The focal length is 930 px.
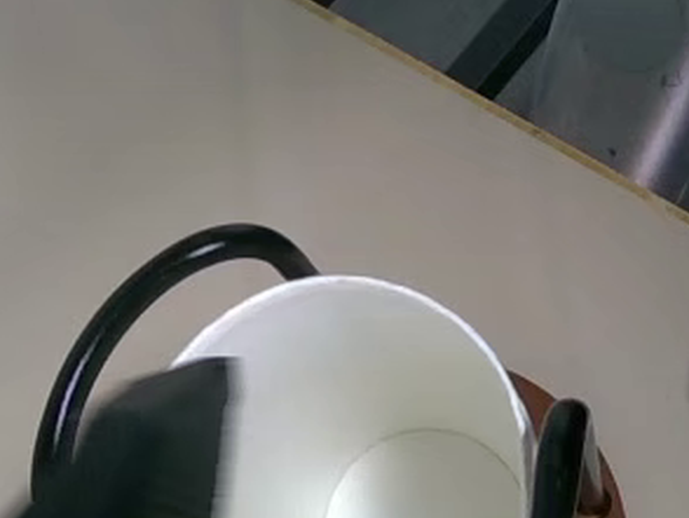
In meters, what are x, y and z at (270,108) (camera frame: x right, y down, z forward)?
(-0.023, -0.047, 0.299)

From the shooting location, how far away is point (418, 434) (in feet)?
0.730

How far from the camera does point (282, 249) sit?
17.2cm

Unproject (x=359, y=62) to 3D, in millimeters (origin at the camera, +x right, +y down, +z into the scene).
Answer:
(5, -62, 298)

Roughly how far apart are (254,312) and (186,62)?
16.8cm

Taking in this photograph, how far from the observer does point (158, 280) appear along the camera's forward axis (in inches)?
6.37

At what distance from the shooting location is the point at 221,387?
0.327 feet

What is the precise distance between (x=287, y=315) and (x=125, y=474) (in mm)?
99

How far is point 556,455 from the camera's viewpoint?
0.445ft

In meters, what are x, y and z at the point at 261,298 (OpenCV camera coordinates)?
(-0.015, 0.007, 0.169)

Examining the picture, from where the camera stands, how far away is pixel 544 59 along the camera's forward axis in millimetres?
509

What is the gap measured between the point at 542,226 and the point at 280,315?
4.47 inches

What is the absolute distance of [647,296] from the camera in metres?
0.246

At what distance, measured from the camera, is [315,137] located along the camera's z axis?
29.0 cm

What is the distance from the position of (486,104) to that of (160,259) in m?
0.148

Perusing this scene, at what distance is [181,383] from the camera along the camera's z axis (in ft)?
0.302

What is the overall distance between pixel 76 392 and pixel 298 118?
0.158m
